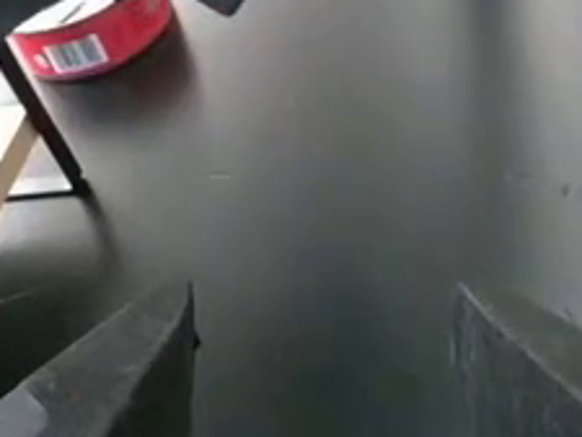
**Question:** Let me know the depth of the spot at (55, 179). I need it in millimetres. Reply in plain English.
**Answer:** The distance from the camera to the spot at (55, 179) is 365 mm.

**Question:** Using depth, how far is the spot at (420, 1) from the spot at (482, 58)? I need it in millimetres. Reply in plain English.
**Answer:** The direct distance between the spot at (420, 1) and the spot at (482, 58) works out to 55 mm.

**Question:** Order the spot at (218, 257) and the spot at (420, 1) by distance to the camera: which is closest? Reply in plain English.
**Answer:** Between the spot at (218, 257) and the spot at (420, 1), the lens is nearest to the spot at (218, 257).

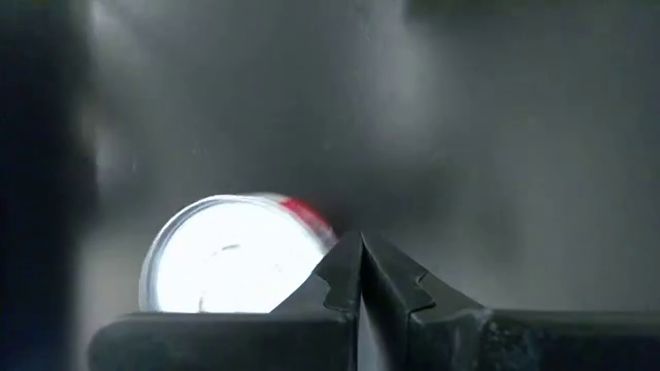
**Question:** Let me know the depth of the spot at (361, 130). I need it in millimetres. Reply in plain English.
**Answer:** The distance from the camera to the spot at (361, 130) is 159 mm.

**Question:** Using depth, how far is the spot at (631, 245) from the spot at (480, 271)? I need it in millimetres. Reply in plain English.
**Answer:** The direct distance between the spot at (631, 245) and the spot at (480, 271) works out to 64 mm.

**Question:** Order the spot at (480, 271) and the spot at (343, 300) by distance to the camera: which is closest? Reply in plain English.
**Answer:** Between the spot at (480, 271) and the spot at (343, 300), the lens is nearest to the spot at (343, 300).

